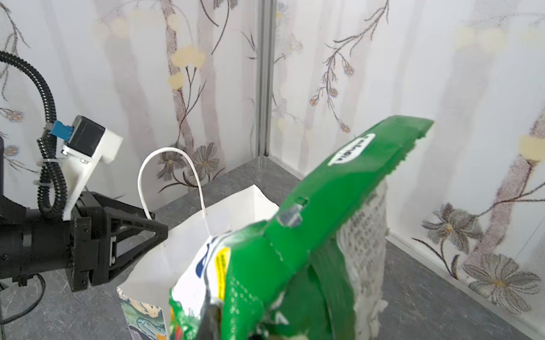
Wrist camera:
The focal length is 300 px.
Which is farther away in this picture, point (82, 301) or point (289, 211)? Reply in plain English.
Looks like point (82, 301).
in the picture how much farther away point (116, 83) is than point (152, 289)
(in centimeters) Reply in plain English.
23.8 cm, approximately.
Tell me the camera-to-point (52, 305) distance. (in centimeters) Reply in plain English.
Close to 53.1 cm.
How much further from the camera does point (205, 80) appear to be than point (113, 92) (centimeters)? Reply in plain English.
It's 15.2 cm farther away.
